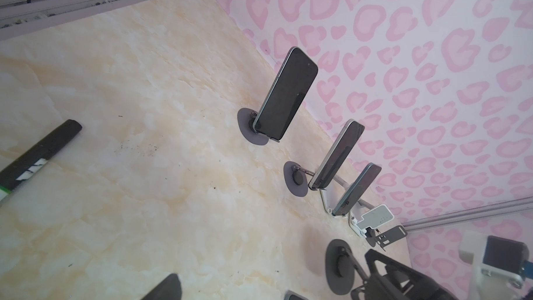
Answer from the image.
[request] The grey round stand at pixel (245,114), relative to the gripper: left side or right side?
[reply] left
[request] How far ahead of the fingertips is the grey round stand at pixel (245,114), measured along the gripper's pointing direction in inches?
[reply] 14.4
